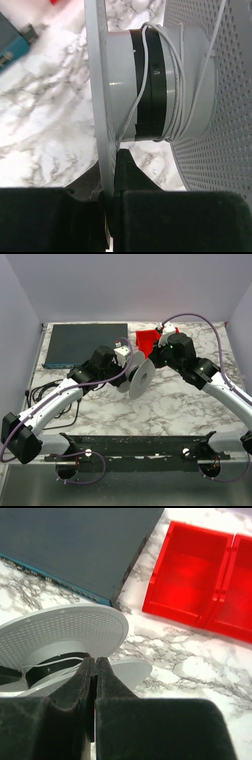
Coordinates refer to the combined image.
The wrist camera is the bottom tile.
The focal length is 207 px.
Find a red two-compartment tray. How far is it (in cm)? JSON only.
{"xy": [199, 576], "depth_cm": 44.5}
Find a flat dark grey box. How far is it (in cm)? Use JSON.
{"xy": [68, 545], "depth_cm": 45.8}
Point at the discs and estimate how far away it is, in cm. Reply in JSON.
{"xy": [57, 634], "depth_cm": 20.8}
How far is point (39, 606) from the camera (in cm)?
47.9
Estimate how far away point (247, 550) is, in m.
0.389
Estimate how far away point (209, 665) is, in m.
0.402
